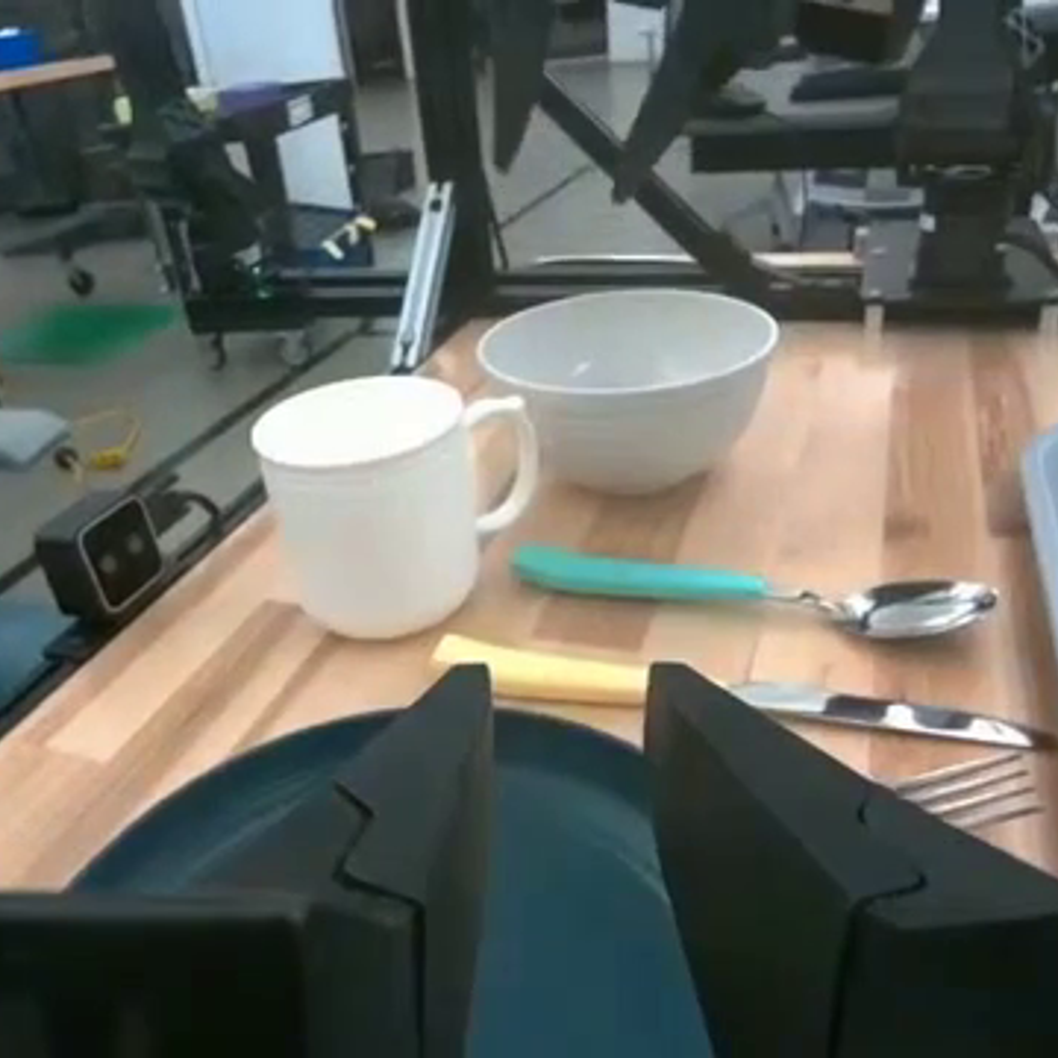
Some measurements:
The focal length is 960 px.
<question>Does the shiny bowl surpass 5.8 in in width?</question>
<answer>Nope</answer>
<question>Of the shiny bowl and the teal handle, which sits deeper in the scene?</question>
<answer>My answer is the shiny bowl.</answer>
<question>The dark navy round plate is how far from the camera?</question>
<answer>Its depth is about 10 in.</answer>
